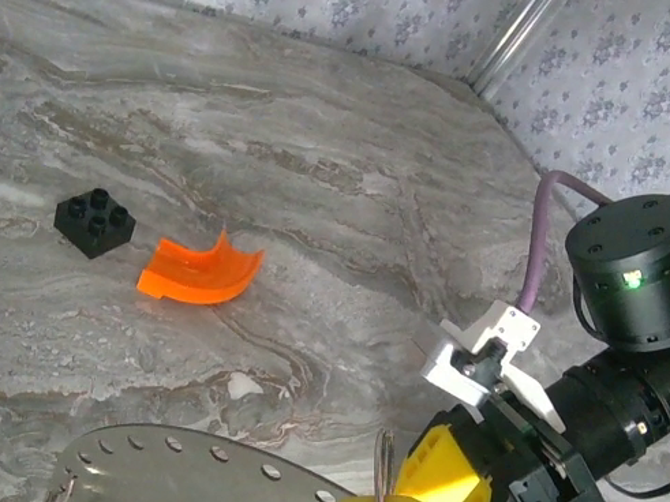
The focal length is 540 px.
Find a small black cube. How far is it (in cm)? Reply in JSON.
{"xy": [88, 218], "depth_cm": 31.5}
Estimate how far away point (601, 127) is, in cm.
78.9
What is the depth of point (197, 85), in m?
0.473
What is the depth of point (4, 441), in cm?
24.4
